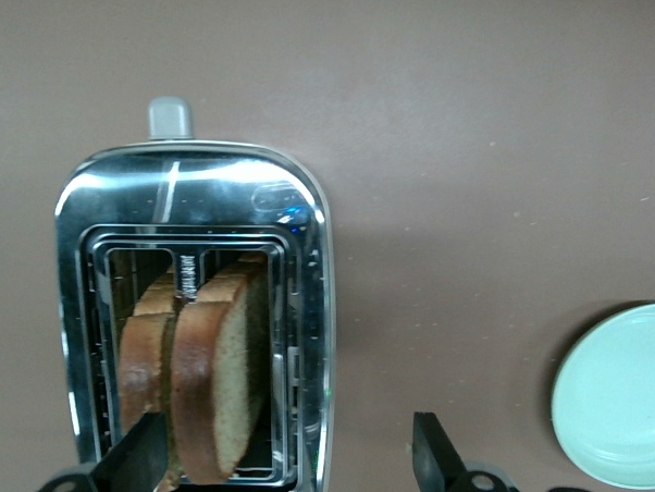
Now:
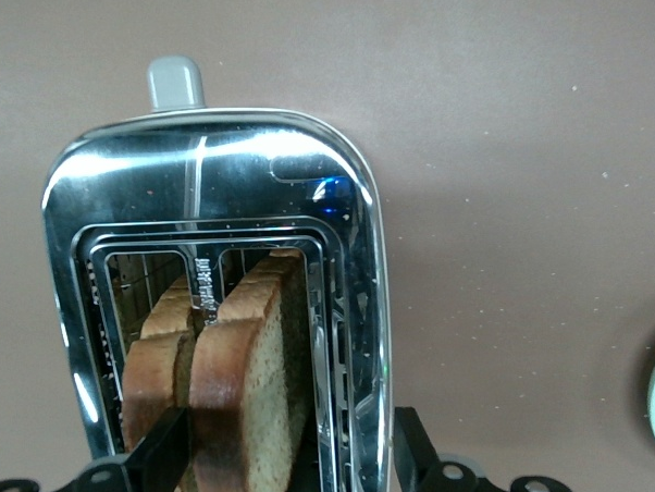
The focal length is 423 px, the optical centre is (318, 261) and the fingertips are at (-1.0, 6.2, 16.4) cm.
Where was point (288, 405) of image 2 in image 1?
[248, 384]
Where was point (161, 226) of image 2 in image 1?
[156, 229]
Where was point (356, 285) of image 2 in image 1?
[308, 282]
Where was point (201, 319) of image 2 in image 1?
[181, 304]
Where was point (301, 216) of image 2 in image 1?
[268, 226]
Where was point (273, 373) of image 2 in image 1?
[237, 350]
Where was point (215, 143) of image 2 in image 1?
[205, 166]
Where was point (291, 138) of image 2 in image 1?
[264, 167]
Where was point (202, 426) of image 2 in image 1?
[181, 379]
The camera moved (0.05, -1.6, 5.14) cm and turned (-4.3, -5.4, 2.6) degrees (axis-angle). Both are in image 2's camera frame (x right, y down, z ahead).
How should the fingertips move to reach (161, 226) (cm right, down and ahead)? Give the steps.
Match in image 1: (156, 229)
Lens distortion: small
Corrected for the turn = (156, 229) rotated by (4.3, 5.4, -2.6) degrees = (197, 205)
Parallax in x = 197 - 161 = 36 px
Pixels from centre = 197 - 318 = -121 px
Depth = (focal length * move right - pixels from centre * move ahead) / parallax = (423 * 0.05 - (-121) * 5.14) / 36 = (21.15 - (-621.94)) / 36 = 643.09 / 36 = 17.9 cm
Right of the camera = (x - centre x) * depth / focal length = (161 - 318) * 17.9 / 423 = -6.6 cm
Down from the camera = (y - centre y) * depth / focal length = (226 - 261) * 17.9 / 423 = -1.5 cm
Offset = (right, down, depth) - fingertips = (-6.6, -1.5, 17.9) - (-1.0, 6.2, 16.4) = (-5.6, -7.7, 1.5) cm
Between the fingers? no
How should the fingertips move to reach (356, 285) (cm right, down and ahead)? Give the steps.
Match in image 1: (308, 282)
Lens distortion: small
Corrected for the turn = (308, 282) rotated by (4.3, 5.4, -2.6) degrees = (348, 250)
Parallax in y = 250 - 285 = -35 px
Pixels from centre = 250 - 261 = -11 px
Depth = (focal length * move down - pixels from centre * move ahead) / parallax = (423 * (-1.6) - (-11) * 5.14) / (-35) = (-676.8 - (-56.54)) / (-35) = -620.26 / (-35) = 17.7 cm
Right of the camera = (x - centre x) * depth / focal length = (356 - 318) * 17.7 / 423 = 1.6 cm
Down from the camera = (y - centre y) * depth / focal length = (285 - 261) * 17.7 / 423 = 1.0 cm
Offset = (right, down, depth) - fingertips = (1.6, 1.0, 17.7) - (-1.0, 6.2, 16.4) = (2.6, -5.2, 1.3) cm
Between the fingers? no
